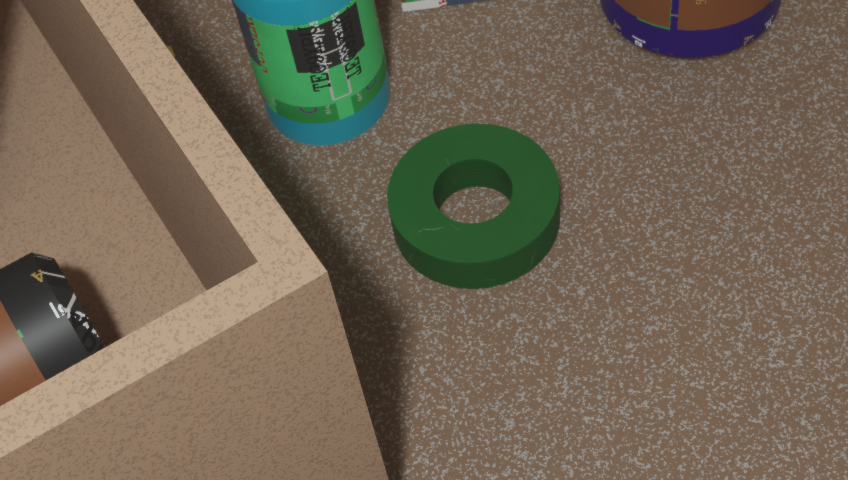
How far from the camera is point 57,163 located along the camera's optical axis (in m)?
0.599

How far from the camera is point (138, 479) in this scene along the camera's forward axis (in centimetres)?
37.0

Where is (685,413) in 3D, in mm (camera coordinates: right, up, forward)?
(96, -64, 504)

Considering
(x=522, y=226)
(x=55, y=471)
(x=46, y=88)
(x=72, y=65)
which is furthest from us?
(x=46, y=88)

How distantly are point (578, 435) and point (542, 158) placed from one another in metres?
0.116

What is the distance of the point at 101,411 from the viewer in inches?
13.33

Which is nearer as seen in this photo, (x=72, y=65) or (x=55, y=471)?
(x=55, y=471)

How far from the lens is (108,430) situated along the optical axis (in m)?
0.346

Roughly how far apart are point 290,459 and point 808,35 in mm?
323

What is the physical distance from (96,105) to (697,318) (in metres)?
0.261

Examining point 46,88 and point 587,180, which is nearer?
point 587,180

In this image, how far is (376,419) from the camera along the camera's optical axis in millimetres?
516

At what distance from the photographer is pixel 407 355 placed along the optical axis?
530mm

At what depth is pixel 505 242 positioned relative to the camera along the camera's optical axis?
0.532 m

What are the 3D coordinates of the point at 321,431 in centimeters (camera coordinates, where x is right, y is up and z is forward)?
(-3.0, -5.7, 40.7)

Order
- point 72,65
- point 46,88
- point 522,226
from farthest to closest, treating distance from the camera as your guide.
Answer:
point 46,88
point 72,65
point 522,226

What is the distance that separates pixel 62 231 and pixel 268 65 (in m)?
0.114

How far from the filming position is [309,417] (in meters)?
0.397

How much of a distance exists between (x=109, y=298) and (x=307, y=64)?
12.4 cm

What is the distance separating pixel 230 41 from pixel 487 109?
0.421 feet

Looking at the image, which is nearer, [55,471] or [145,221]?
[55,471]

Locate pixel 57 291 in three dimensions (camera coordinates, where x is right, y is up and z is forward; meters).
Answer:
(-0.130, -0.018, 0.487)

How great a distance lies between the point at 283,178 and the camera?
585mm
